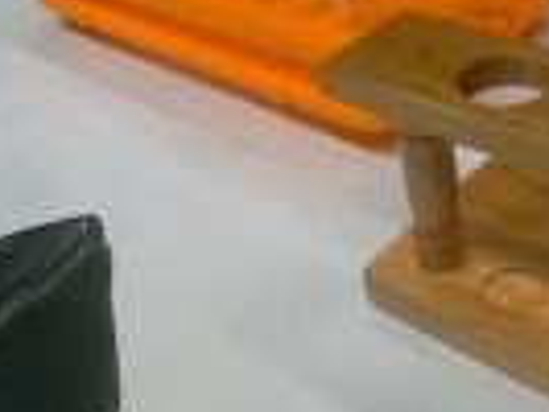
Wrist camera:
**How much distance separates the camera from the point at (377, 84)? Answer in mm.**
I'd estimate 210 mm.

**Looking at this photo, would you say the point at (2, 67) is nearer to the camera than the point at (154, 113)?**
No

**The point at (88, 113) or the point at (542, 364): which one is nearer the camera?**
That would be the point at (542, 364).

**Along the viewing direction, how far away is the point at (497, 273)? Answer in mm.**
Looks like 252 mm.

**distance camera the point at (480, 265)
Answer in mm.**
Looks like 256 mm.

**Roughly how far is the point at (154, 113) from the point at (88, 113) in the actual scene? Answer in mm.**
approx 31 mm

**Roughly how far is the point at (377, 84) from the point at (497, 273) in the actual scene? Answer in mm.**
75 mm or so.

**Measure how far the point at (480, 265) and the point at (2, 67) are from each other. Answer in mm.**
The distance is about 290 mm.

